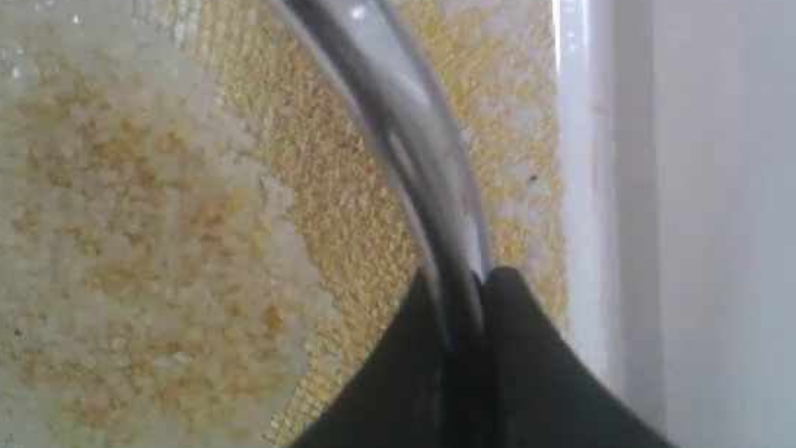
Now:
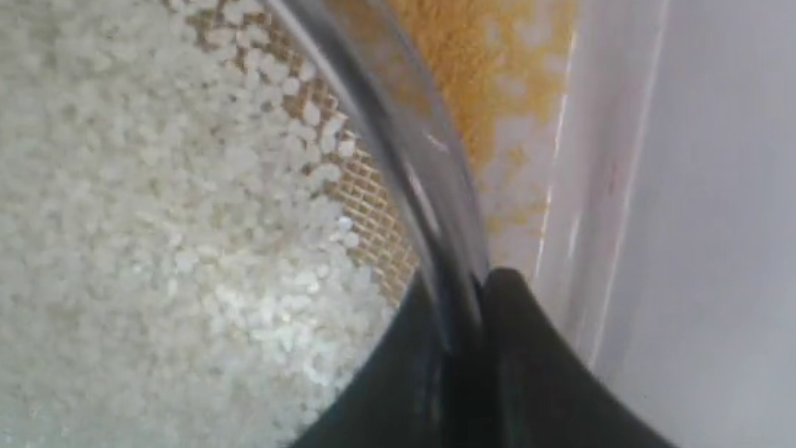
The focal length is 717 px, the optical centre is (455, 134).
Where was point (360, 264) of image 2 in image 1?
hidden
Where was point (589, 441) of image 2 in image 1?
on the gripper
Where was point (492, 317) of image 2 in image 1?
on the gripper
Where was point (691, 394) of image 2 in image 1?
out of view
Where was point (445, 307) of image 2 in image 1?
on the gripper
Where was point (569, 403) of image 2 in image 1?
on the gripper
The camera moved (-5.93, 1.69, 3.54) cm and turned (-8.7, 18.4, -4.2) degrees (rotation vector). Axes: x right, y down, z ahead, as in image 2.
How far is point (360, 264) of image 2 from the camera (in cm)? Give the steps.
Same point in image 1: hidden, so can't triangulate
Depth by eye ≈ 14.4 cm
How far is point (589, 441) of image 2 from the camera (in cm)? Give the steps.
Same point in image 1: it moves with the camera, so can't triangulate
Depth by eye ≈ 7.0 cm
